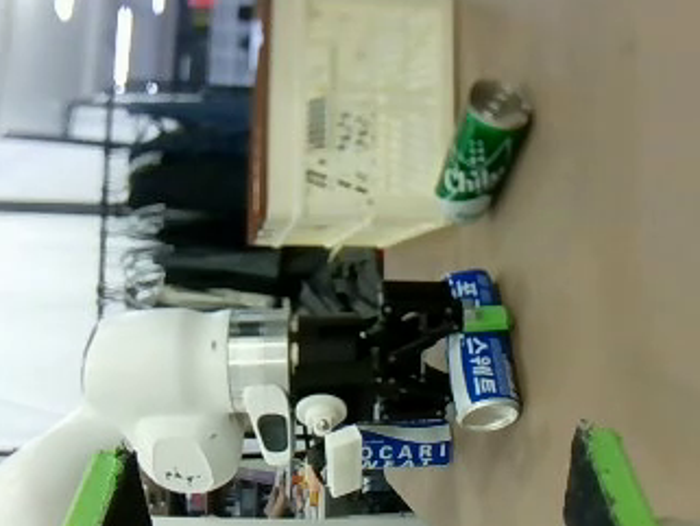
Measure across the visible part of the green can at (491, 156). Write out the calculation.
True size ≈ 5.4 cm
Endpoints: (453, 143), (513, 164)
Size in pixels = √((513 - 453)² + (164 - 143)²) = 64 px
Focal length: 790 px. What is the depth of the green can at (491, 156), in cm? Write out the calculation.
Distance = focal length · true size / size in pixels = 790 · 5.4 / 64 = 66.7 cm
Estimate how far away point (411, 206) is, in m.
0.820
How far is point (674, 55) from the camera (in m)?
0.405
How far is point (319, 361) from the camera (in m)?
0.630
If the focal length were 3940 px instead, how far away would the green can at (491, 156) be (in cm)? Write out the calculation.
Distance = focal length · true size / size in pixels = 3940 · 5.4 / 64 = 332.4 cm
